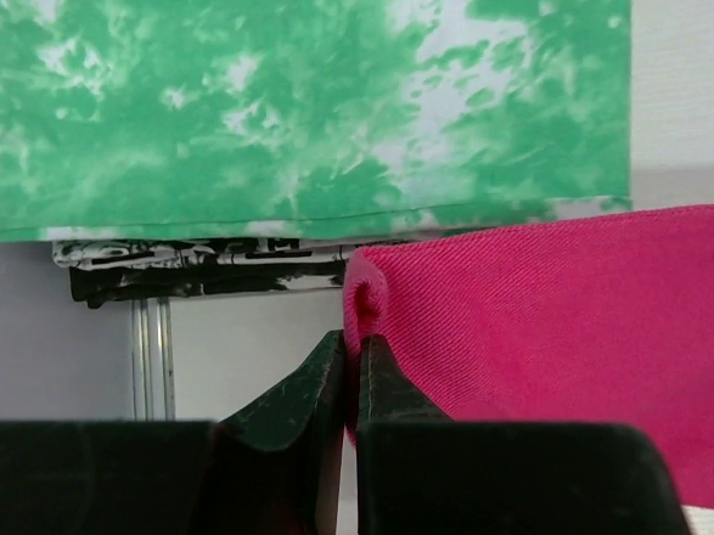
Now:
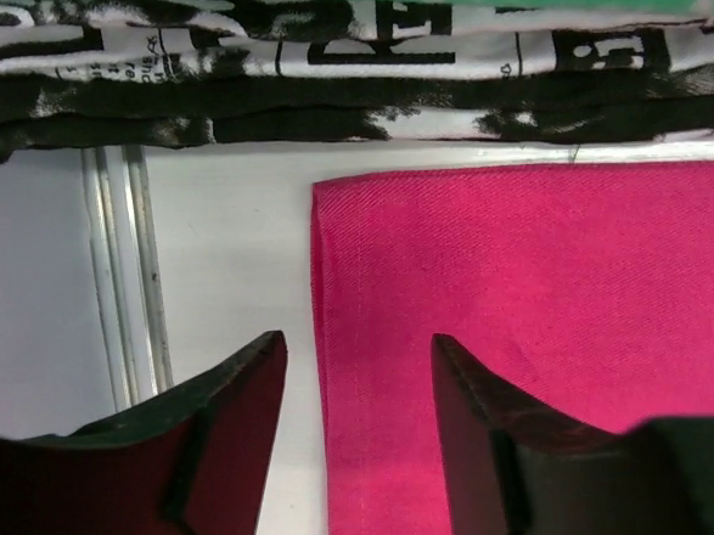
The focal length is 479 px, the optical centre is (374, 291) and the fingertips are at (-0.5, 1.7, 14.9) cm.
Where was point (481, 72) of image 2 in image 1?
[324, 259]
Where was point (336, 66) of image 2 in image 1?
[258, 259]
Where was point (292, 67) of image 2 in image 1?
[239, 260]
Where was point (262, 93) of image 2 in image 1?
[225, 271]
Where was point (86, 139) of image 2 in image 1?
[141, 295]
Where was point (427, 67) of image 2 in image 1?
[299, 258]
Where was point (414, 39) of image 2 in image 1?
[286, 250]
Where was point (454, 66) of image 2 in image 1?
[311, 257]
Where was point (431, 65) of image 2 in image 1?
[300, 257]
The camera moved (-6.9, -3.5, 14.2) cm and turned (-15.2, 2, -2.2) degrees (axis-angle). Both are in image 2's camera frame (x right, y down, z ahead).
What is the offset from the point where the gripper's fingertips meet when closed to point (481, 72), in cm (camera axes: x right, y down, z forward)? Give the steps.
Same point in image 1: (324, 259)
Lens distortion: small
Corrected for the turn = (324, 259) rotated by (15.2, -2, 2.2) degrees = (308, 123)
Shift in x = 308 - 481 = -173 px
Pixels from centre = 308 - 374 = -66 px
Depth = (focal length × move right - pixels from centre × move ahead) / shift = (479 × (-6.9) - (-66) × 14.2) / (-173) = (-3305.1 - (-937.2)) / (-173) = -2367.9 / (-173) = 13.7 cm
Right of the camera = (x - centre x) × depth / focal length = (481 - 374) × 13.7 / 479 = 3.1 cm
Down from the camera = (y - centre y) × depth / focal length = (72 - 291) × 13.7 / 479 = -6.3 cm
Offset = (right, down, depth) - fingertips = (3.1, -6.3, 13.7) - (-0.5, 1.7, 14.9) = (3.6, -8.0, -1.2) cm
If I closed now, would that point be between the fingertips? no
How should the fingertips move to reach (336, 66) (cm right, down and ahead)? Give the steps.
Same point in image 1: (258, 259)
Lens distortion: small
Corrected for the turn = (258, 259) rotated by (15.2, -2, 2.2) degrees = (237, 120)
Shift in x = 237 - 336 = -99 px
Pixels from centre = 237 - 374 = -137 px
Depth = (focal length × move right - pixels from centre × move ahead) / shift = (479 × (-6.9) - (-137) × 14.2) / (-99) = (-3305.1 - (-1945.4)) / (-99) = -1359.7 / (-99) = 13.7 cm
Right of the camera = (x - centre x) × depth / focal length = (336 - 374) × 13.7 / 479 = -1.1 cm
Down from the camera = (y - centre y) × depth / focal length = (66 - 291) × 13.7 / 479 = -6.4 cm
Offset = (right, down, depth) - fingertips = (-1.1, -6.4, 13.7) - (-0.5, 1.7, 14.9) = (-0.6, -8.1, -1.2) cm
If I closed now, would that point be between the fingertips? no
